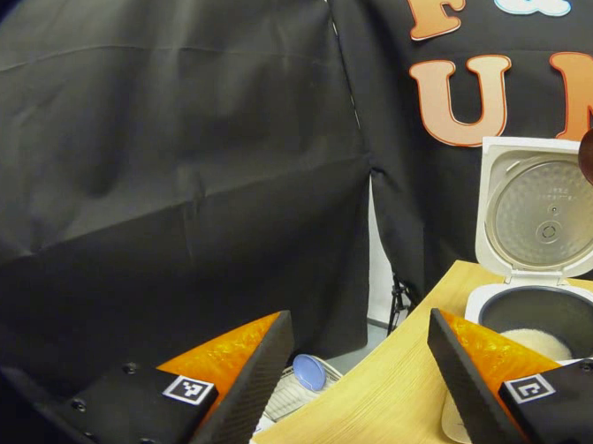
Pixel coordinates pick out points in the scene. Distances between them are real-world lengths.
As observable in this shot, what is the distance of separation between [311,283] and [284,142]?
0.532 m

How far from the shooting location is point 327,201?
0.885 metres

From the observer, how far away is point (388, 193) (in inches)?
41.20

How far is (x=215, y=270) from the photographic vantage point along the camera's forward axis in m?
0.667

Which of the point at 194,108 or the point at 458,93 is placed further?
the point at 458,93

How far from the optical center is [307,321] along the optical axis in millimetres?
997

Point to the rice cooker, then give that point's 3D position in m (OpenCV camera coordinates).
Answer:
[545, 305], at (0.395, 0.172, 0.311)

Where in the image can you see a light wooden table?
(391, 420)

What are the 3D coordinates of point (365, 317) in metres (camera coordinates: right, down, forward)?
(0.319, 0.540, 1.293)

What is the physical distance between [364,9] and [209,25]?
0.683 m

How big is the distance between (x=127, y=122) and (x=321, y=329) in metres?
1.073

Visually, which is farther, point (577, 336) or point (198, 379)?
point (577, 336)

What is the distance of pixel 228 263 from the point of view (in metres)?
0.688

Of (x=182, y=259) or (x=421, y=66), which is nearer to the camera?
(x=182, y=259)

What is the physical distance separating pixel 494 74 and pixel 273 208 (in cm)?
76.6

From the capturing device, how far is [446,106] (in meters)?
0.720

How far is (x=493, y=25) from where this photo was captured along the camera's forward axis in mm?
469

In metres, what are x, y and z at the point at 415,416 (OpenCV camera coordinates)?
(0.156, 0.346, 0.307)

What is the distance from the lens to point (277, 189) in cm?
74.9
